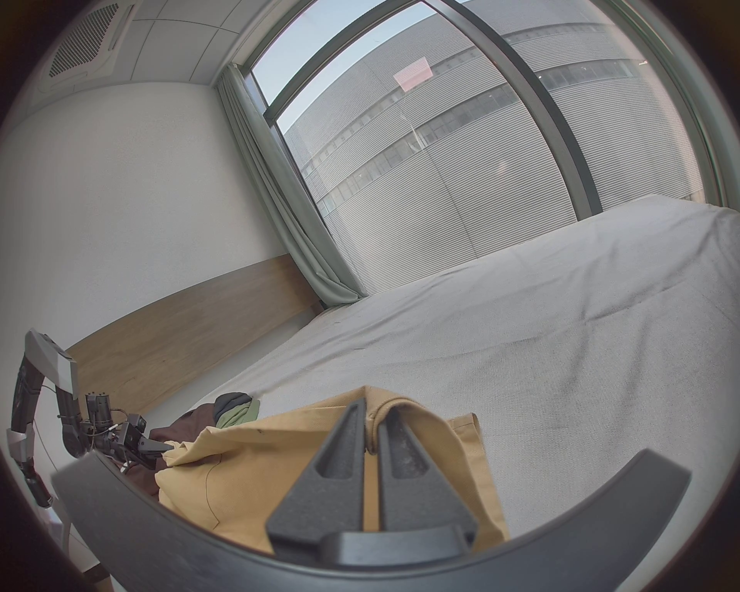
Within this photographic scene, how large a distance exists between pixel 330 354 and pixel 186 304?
77.3 cm

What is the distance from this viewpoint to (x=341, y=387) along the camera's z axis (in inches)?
14.37

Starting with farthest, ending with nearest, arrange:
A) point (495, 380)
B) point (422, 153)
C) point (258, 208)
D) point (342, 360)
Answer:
point (258, 208) → point (422, 153) → point (342, 360) → point (495, 380)

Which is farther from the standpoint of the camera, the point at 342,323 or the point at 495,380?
the point at 342,323

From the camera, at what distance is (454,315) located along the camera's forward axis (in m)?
0.433

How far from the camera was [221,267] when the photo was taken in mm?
954

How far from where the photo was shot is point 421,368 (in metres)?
0.313

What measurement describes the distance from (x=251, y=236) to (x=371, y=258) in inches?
30.98

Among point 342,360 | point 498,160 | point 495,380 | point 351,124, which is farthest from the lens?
point 351,124

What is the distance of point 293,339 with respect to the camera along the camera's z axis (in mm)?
940

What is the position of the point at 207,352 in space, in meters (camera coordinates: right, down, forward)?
(-0.742, 0.258, 0.746)

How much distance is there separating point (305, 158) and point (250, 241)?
2.255 ft

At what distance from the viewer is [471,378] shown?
235 mm

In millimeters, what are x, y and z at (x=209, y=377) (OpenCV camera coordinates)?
(-737, 373, 732)

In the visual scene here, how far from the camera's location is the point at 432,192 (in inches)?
36.38

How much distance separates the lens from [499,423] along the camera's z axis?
154 millimetres

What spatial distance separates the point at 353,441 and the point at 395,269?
113.5 centimetres

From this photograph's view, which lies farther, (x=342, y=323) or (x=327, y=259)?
(x=327, y=259)

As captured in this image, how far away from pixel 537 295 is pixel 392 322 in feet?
1.260

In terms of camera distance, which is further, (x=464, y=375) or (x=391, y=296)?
(x=391, y=296)

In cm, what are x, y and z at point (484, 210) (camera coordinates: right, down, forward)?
(55.4, -41.3, 83.2)

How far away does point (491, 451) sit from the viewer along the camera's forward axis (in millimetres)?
132

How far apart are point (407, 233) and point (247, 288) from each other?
3.082 ft
